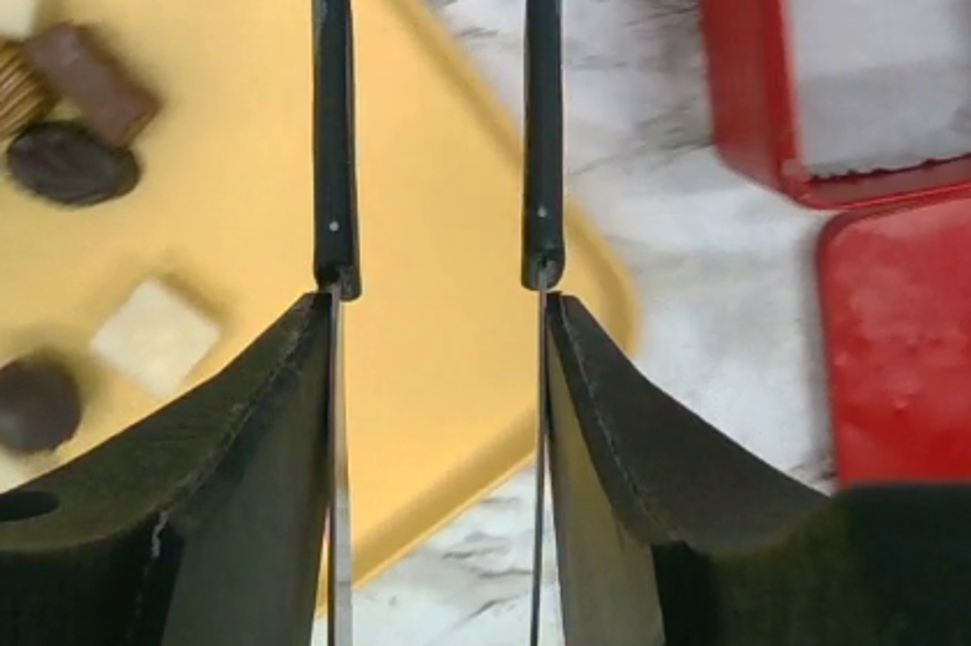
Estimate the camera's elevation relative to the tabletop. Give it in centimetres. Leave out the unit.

29.9

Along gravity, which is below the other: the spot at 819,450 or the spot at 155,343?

spot at 819,450

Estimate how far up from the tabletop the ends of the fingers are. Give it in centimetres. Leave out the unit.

15.8

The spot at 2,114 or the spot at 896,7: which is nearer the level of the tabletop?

spot at 896,7

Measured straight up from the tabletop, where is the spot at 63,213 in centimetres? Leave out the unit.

1.6

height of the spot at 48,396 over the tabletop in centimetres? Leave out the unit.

3.8

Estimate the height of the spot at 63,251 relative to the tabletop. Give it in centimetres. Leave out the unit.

1.6

